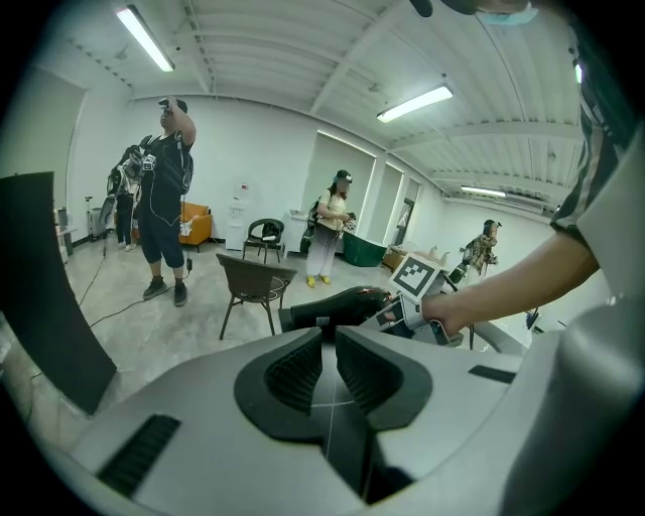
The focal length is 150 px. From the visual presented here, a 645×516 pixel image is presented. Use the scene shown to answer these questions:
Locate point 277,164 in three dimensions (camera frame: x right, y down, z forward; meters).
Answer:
(-0.849, -1.628, 2.428)

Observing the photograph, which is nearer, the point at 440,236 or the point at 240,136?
the point at 240,136

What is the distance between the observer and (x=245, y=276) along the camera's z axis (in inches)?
30.46

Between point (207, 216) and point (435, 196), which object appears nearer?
point (207, 216)

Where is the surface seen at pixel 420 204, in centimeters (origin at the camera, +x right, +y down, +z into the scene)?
(280.0, -150.5, 390.4)

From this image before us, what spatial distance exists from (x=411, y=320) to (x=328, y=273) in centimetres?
198.3

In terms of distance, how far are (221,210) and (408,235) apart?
15.592 ft

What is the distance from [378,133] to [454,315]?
3.67 metres

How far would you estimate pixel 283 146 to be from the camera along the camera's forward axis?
2350 millimetres

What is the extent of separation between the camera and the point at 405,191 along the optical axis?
3.66 metres

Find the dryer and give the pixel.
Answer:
(338,305)

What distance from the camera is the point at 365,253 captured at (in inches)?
122.04

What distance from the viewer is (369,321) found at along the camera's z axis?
24.7cm

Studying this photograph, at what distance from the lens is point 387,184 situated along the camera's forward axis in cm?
346.9

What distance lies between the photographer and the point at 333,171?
2871 millimetres

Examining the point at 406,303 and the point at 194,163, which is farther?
the point at 194,163

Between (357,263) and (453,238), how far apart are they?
3.63 m

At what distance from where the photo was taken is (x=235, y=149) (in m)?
2.08
